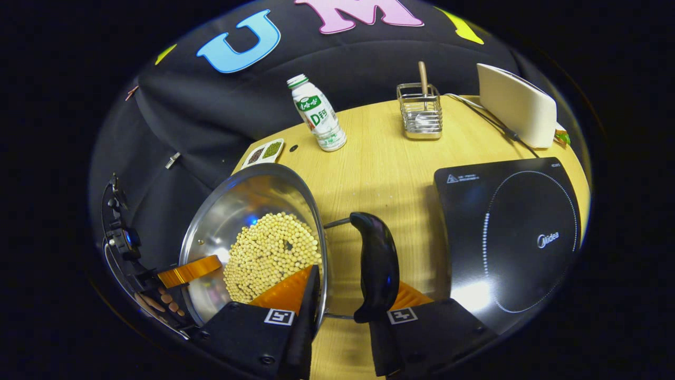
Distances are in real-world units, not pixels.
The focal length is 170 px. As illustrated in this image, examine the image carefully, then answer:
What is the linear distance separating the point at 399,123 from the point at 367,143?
105mm

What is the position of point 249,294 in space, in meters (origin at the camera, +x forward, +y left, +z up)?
(0.161, 0.117, -0.149)

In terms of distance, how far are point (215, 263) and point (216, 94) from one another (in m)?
0.689

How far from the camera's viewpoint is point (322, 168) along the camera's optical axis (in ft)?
1.146

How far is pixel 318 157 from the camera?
1.239ft

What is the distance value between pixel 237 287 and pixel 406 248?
0.788 feet

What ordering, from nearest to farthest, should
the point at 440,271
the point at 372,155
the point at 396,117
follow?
the point at 440,271, the point at 372,155, the point at 396,117

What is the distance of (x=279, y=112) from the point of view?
1.889ft

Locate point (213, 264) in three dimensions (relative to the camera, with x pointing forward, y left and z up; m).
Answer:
(0.184, 0.190, -0.122)

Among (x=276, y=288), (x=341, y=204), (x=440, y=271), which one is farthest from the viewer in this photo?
(x=341, y=204)

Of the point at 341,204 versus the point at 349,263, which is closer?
the point at 349,263

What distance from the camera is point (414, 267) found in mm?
173

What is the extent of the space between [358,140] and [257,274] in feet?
1.148

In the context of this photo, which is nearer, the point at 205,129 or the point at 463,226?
the point at 463,226

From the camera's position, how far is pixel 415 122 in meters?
0.269

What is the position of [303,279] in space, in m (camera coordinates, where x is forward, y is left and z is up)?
(0.103, 0.024, -0.068)

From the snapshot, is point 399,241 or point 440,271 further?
point 399,241

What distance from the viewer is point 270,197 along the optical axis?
21.0cm

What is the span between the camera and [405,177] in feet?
0.846

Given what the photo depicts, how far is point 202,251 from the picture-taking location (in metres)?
0.193

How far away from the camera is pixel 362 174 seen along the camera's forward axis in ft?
0.973

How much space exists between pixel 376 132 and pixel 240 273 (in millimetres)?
406

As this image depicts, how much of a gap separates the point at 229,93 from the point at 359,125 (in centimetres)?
54.8
